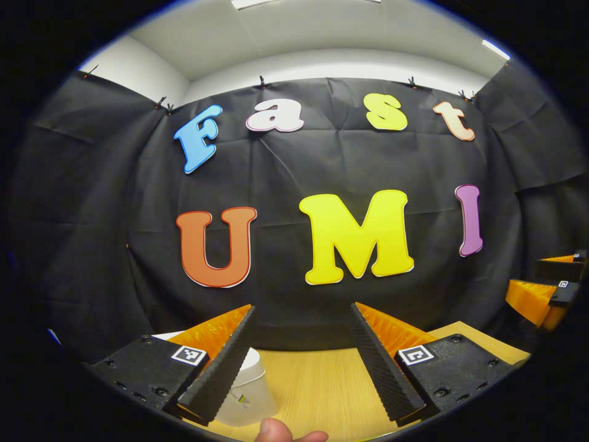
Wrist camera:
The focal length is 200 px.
Input: Please report the distance between the lens and the spot at pixel 292,363. (Unit: cm) Answer in a sentence.
Output: Along the camera's viewing axis, the spot at pixel 292,363 is 47.6 cm out.
Input: So how far away from us is the spot at pixel 336,220 in this picture, in cm? Answer in a sentence.
Output: The spot at pixel 336,220 sits 53.9 cm from the camera.
Input: the camera and the spot at pixel 265,229 less than 70 cm apart?
Output: Yep.
Input: Which object lies further away from the lens, the spot at pixel 184,323 or the spot at pixel 169,138? Answer in a sentence.
Output: Of the spot at pixel 184,323 and the spot at pixel 169,138, the camera is farther from the spot at pixel 169,138.
Input: what is distance of the spot at pixel 299,237 to the camera
(Unit: cm) Answer in a sentence.
Output: In camera coordinates, the spot at pixel 299,237 has a depth of 54.6 cm.
Input: What's the straight distance from the spot at pixel 184,323 over to the spot at pixel 265,229, in cm? Answer in a sentence.
Output: Measured in 3D, the distance from the spot at pixel 184,323 to the spot at pixel 265,229 is 53.0 cm.
Input: What is the distance between the camera and the spot at pixel 249,252, in cm? Answer in a sentence.
Output: In camera coordinates, the spot at pixel 249,252 has a depth of 55.6 cm.
Input: Now find how far the spot at pixel 299,237 is from the spot at pixel 249,252. (Unit: cm) Answer in a sentence.
Output: The actual distance between the spot at pixel 249,252 and the spot at pixel 299,237 is close to 15.5 cm.
